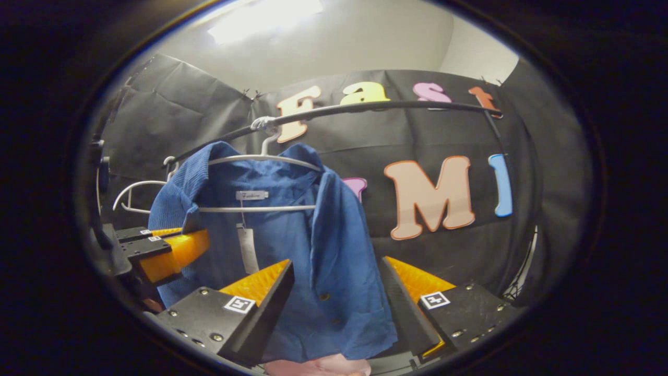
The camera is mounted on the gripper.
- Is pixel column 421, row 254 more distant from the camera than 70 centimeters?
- No
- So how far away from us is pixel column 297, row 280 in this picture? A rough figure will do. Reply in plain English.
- The photo places pixel column 297, row 280 at a depth of 24 centimeters.
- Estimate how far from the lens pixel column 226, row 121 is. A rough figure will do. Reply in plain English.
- Pixel column 226, row 121 appears at a camera distance of 66 centimeters.
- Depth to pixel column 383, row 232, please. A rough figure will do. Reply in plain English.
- Pixel column 383, row 232 appears at a camera distance of 52 centimeters.
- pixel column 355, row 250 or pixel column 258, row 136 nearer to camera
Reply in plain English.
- Out of pixel column 355, row 250 and pixel column 258, row 136, closest to the camera is pixel column 355, row 250.
